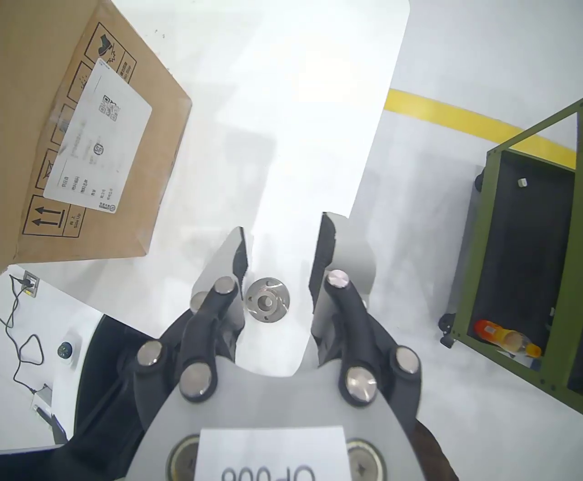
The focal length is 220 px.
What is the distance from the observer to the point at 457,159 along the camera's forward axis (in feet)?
2.738

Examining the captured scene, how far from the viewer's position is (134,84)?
21.7 cm

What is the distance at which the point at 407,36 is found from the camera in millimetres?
892

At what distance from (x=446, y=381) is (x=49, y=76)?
1.260 meters

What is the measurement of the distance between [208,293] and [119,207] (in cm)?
22.8

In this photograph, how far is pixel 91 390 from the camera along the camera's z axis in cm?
61.1

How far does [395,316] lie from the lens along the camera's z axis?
33.06 inches

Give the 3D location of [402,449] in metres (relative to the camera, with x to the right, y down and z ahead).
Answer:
(0.028, 0.048, 0.045)

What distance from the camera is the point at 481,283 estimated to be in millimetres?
668

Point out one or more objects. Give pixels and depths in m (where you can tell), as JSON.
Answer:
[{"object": "small round metal flange", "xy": [266, 301], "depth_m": 0.270}, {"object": "green cart", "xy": [524, 273]}, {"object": "orange bottle", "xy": [504, 340], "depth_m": 0.575}]

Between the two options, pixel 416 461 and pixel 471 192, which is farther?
pixel 471 192

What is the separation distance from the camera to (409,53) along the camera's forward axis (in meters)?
0.885

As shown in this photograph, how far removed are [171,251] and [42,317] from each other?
1.302 metres

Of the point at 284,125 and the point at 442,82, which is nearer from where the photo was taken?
the point at 284,125

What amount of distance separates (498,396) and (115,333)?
1435mm

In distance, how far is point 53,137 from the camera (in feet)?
0.533

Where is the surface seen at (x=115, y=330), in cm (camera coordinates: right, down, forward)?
(-51.0, 30.0, 66.9)
